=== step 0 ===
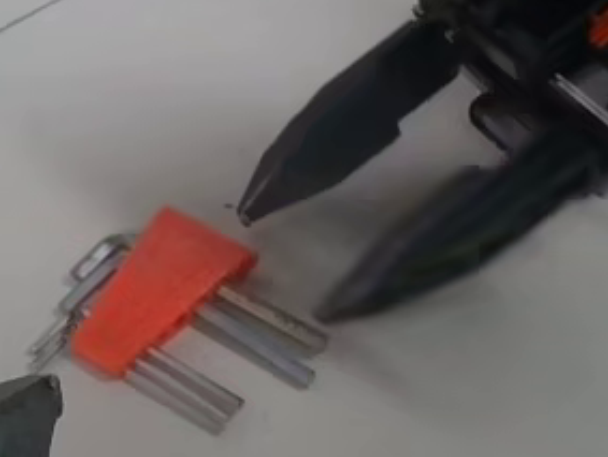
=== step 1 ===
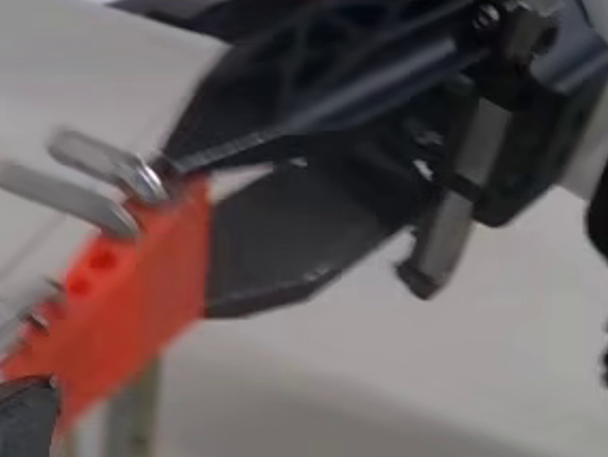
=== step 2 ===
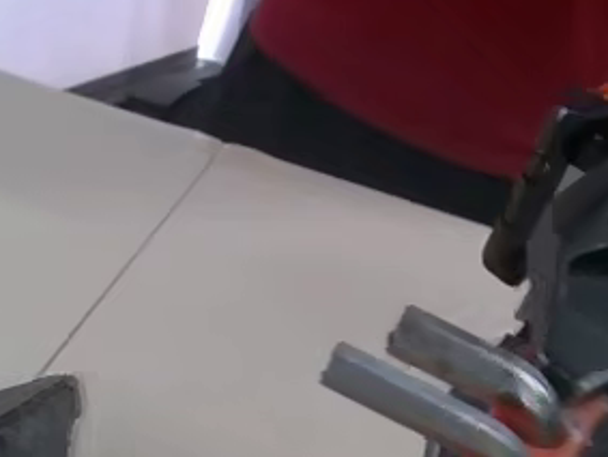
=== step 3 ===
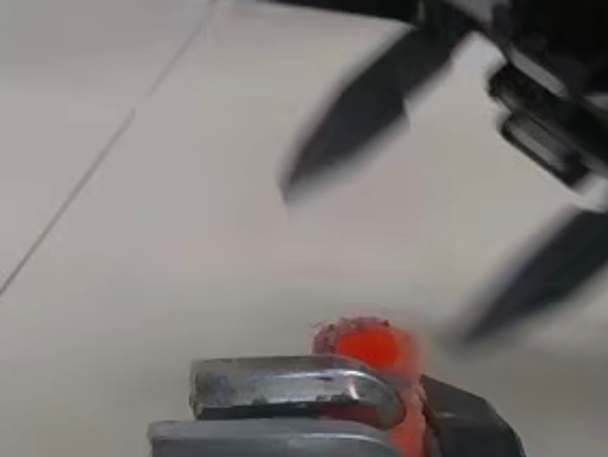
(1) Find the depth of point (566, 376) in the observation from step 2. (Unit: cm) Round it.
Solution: 9
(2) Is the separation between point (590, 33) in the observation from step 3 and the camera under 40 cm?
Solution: Yep
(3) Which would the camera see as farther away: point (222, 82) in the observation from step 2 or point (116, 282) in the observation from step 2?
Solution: point (222, 82) in the observation from step 2
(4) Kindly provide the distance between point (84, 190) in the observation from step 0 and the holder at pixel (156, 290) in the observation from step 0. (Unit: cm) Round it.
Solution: 5
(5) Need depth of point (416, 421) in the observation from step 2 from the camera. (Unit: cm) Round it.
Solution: 9
